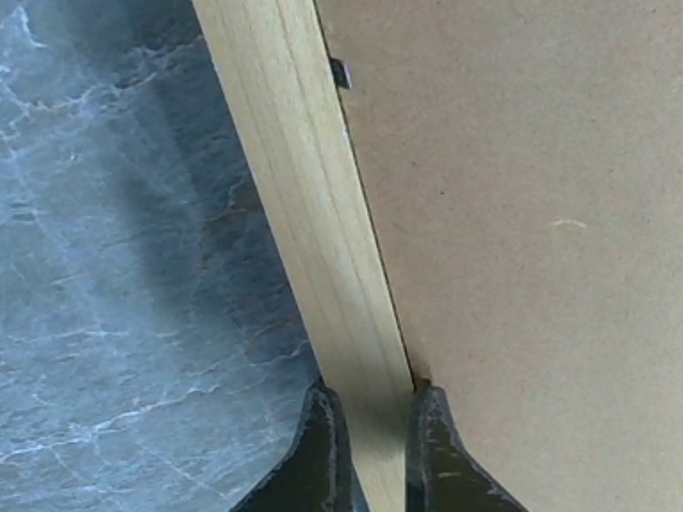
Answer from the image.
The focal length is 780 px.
1. i need the depth for the spot at <52, 211>
Reply in plain English.
Depth: 0.131 m.
2. Could you estimate how far the spot at <662, 82> is from the camera? Reply in plain English.
0.126 m from the camera.
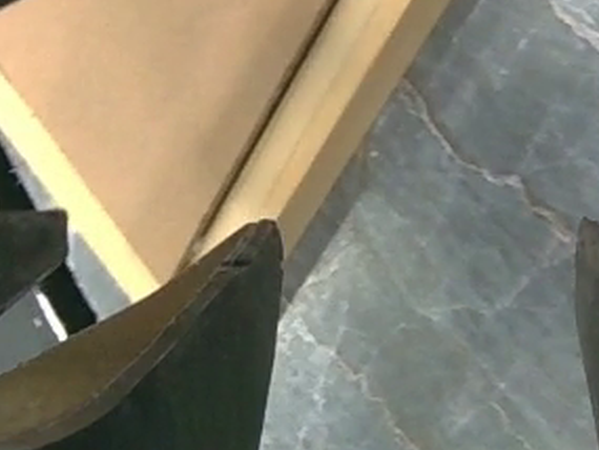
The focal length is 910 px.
3. i need the depth for the spot at <520, 43>
Reply in plain English.
Depth: 0.181 m.
4. Could you estimate how far the spot at <402, 53> is from the camera? Reply in plain English.
0.195 m from the camera.
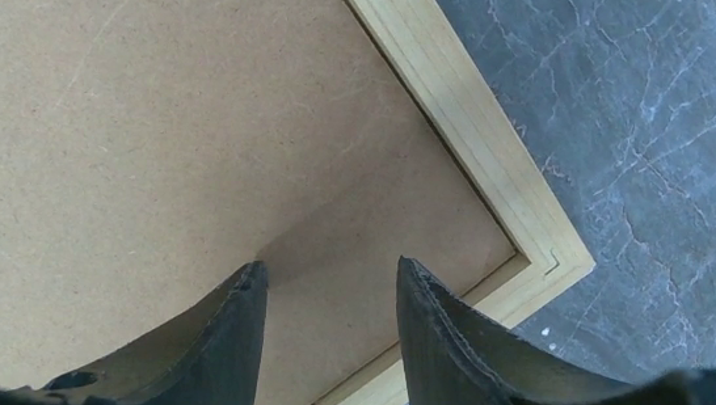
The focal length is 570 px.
5. i need the depth for the spot at <567, 391>
Reply in plain English.
Depth: 0.067 m.
6. Could you estimate how far the spot at <224, 245> is from the camera? Reply in plain English.
0.146 m from the camera.
